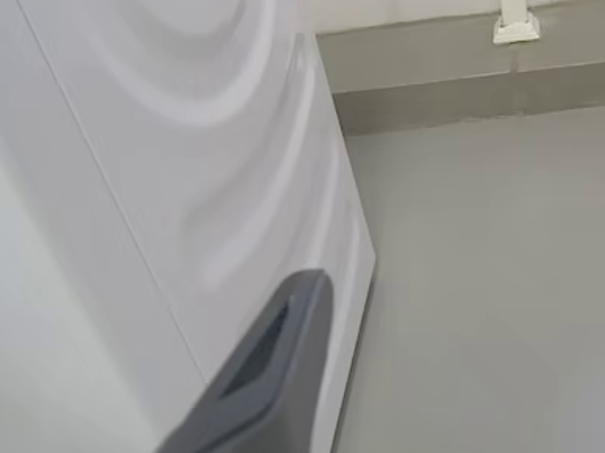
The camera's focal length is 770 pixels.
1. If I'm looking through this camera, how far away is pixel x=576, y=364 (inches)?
26.6 in
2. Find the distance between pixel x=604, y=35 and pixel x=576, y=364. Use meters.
0.578 m
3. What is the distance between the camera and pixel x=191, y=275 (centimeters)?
47.7 cm
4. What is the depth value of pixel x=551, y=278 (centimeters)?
77.9 cm
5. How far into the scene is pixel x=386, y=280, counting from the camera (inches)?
33.7 in
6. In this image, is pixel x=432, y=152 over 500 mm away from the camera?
Yes
